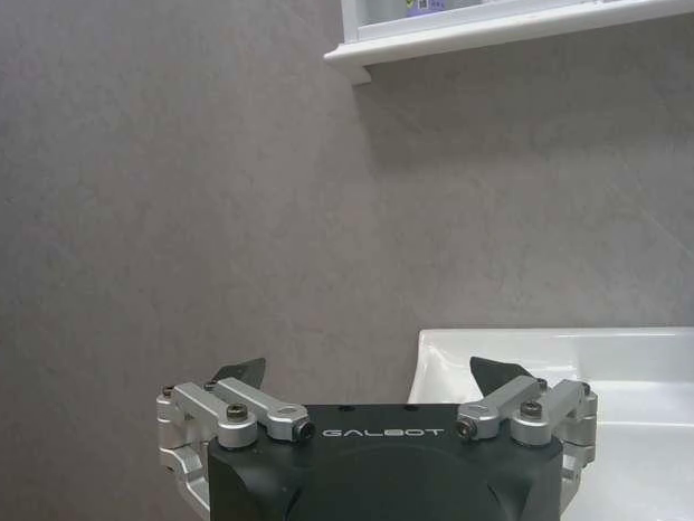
What distance is the point at [541, 280] from the camera at? Tell me briefly. -> Around 0.599 m.
What distance is the point at [190, 305] from the camera at? Tell me briefly. -> Approximately 0.747 m.
Please report the distance between the lens and the point at [503, 22]. Tell me briefly. -> Approximately 0.439 m.
How far is the point at [160, 496] from where the picture was taken? Answer in a sentence. -> I'd estimate 0.854 m.
I'm wondering how far the point at [189, 30] is from the point at [541, 280]. Tell me briefly. -> Close to 0.624 m.
Need depth of the point at [595, 306] from the camera. Tell me briefly. -> About 0.588 m.
Estimate how far from the lens the point at [110, 371] is. Answer in a sentence. -> The depth is 0.819 m.
